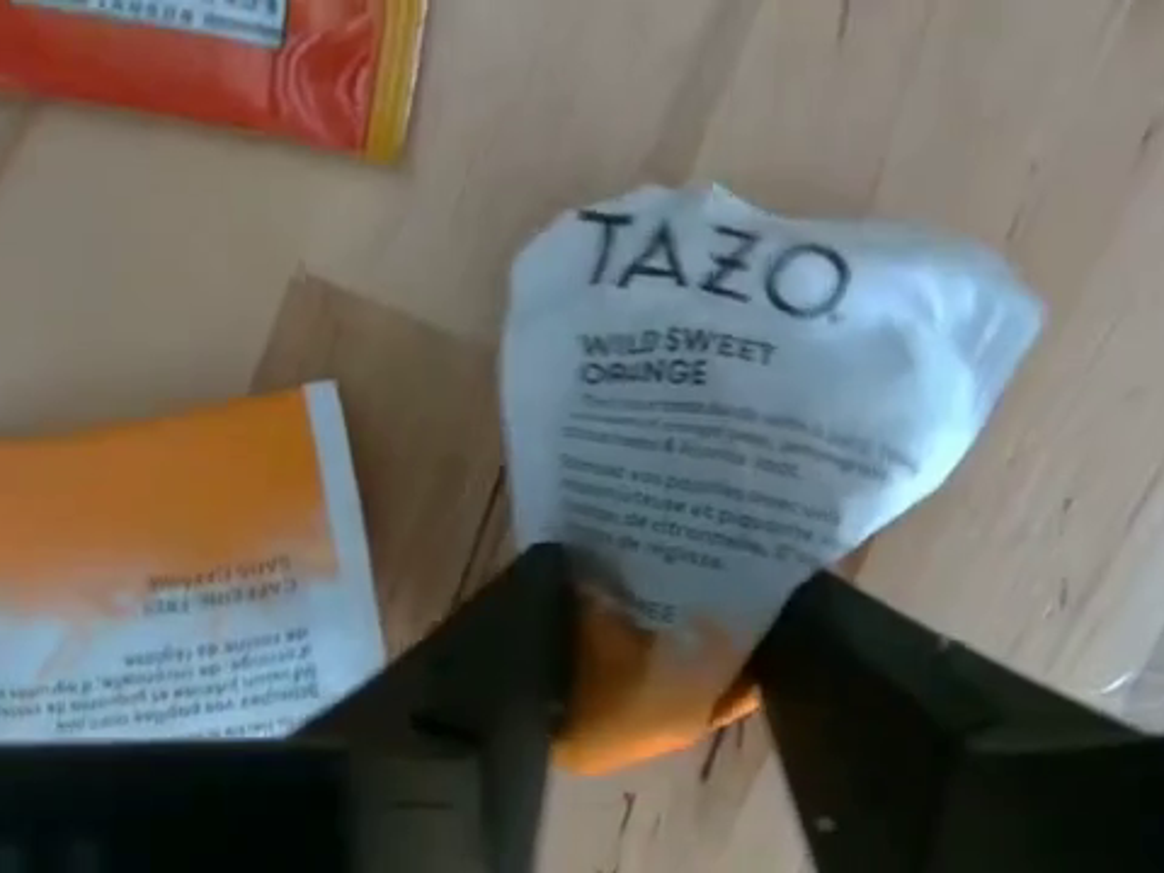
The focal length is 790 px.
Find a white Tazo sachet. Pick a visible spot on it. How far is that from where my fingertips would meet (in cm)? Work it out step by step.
Where the fingertips would meet: at (672, 572), depth ≈ 10.9 cm
White Tazo sachet: at (760, 413), depth ≈ 8.4 cm
Forward = object depth - fingertip depth = 8.4 - 10.9 = -2.5 cm
Right of the fingertips ≈ 0.7 cm
Down from the fingertips ≈ -2.1 cm
Total distance = √(forward² + right² + down²) = √((-2.5)² + 0.7² + (-2.1)²) = 3.3 cm
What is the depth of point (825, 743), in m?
0.080
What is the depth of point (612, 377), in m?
0.088
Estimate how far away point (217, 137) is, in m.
0.100
